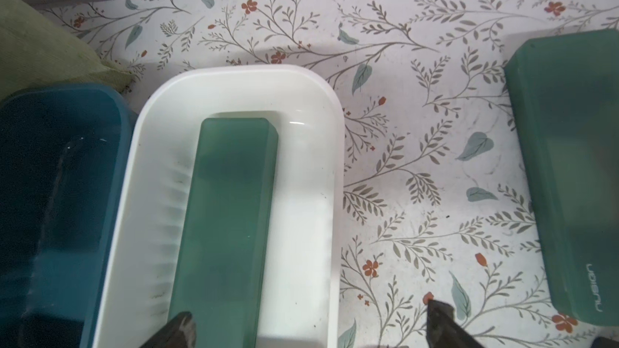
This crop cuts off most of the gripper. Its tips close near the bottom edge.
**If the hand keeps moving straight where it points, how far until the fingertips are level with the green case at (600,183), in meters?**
0.100 meters

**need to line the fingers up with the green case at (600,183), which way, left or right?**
right

